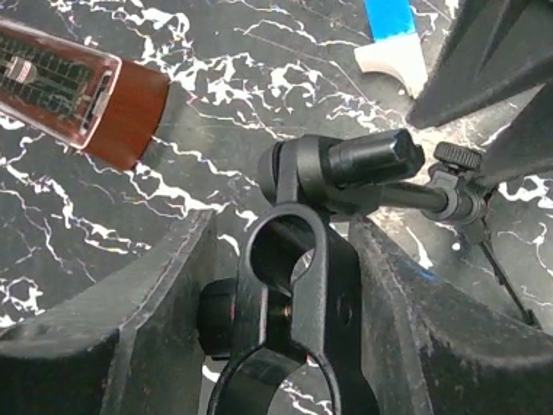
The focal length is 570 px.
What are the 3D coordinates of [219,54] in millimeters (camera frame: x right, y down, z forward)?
(-50, -134, 492)

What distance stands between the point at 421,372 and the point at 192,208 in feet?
1.492

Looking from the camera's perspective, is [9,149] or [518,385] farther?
[9,149]

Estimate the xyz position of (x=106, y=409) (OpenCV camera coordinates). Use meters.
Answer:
(-0.010, 0.012, 0.036)

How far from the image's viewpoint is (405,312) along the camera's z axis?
8.5 centimetres

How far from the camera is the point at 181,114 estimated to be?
498 mm

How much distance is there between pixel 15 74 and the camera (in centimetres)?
37.3

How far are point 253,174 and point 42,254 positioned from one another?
0.212 m

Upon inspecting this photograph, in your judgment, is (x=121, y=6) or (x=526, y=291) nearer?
(x=526, y=291)

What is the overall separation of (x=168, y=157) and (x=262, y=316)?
395 millimetres

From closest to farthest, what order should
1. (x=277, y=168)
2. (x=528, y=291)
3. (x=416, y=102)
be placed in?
(x=277, y=168) < (x=416, y=102) < (x=528, y=291)

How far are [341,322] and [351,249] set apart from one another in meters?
0.043

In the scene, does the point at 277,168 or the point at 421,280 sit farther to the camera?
the point at 277,168

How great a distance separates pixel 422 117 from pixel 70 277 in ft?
1.227

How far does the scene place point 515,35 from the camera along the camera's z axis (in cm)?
22.7

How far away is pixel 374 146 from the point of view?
0.132 metres

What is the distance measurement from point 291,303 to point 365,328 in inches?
1.83

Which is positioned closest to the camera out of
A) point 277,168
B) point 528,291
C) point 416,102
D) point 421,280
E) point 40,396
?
point 40,396

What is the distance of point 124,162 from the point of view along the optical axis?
1.625 feet

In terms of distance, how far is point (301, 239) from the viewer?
0.137 m

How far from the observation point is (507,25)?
9.01 inches

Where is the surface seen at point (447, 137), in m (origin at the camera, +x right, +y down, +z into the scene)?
(0.131, -0.054, 0.431)

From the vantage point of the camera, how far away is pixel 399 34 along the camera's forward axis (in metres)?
0.416
